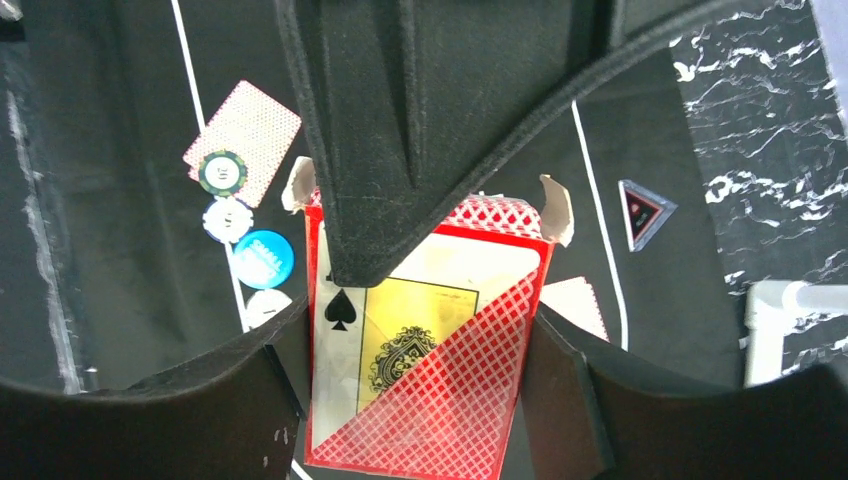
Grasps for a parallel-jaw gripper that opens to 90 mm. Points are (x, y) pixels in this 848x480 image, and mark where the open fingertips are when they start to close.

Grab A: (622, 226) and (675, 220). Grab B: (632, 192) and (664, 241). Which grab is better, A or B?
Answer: A

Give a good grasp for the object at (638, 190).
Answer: [[626, 238], [665, 185]]

